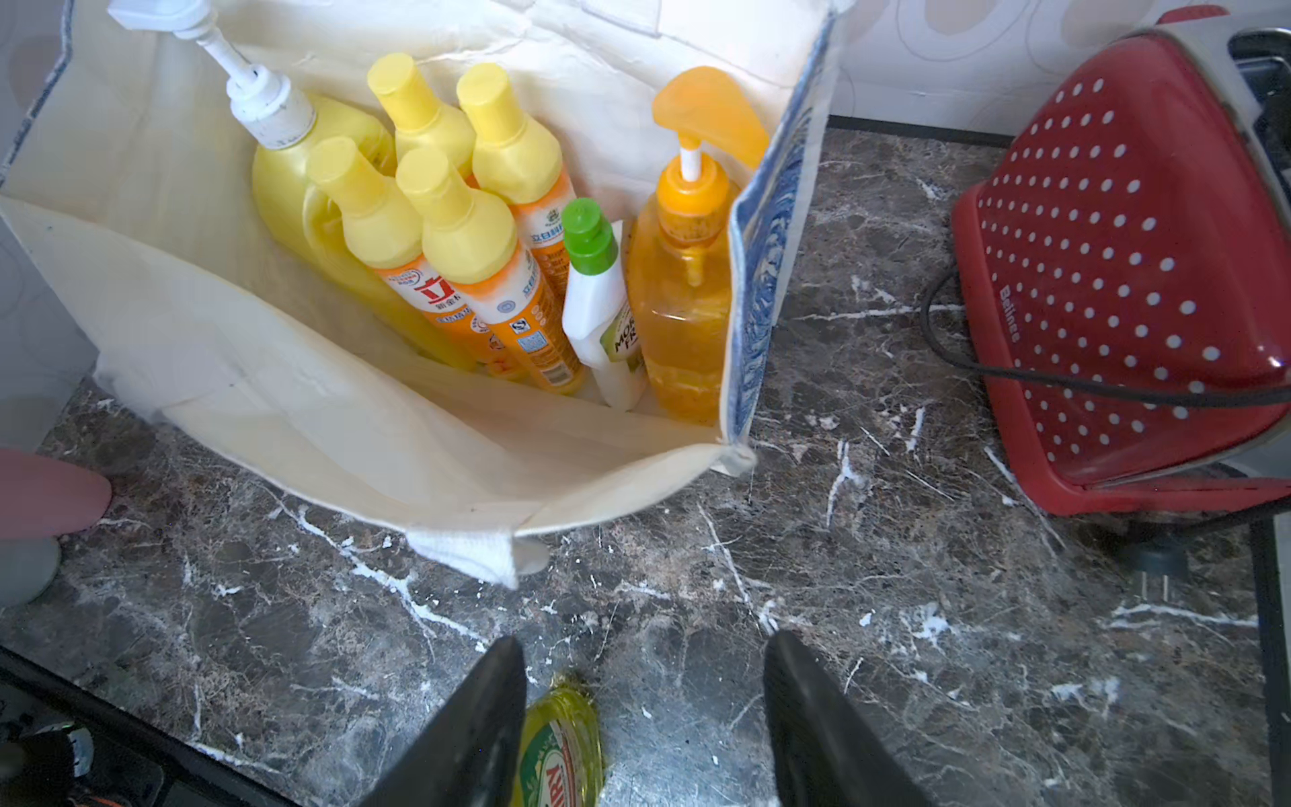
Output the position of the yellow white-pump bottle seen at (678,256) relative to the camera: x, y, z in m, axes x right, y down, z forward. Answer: [0.018, -0.070, 0.234]
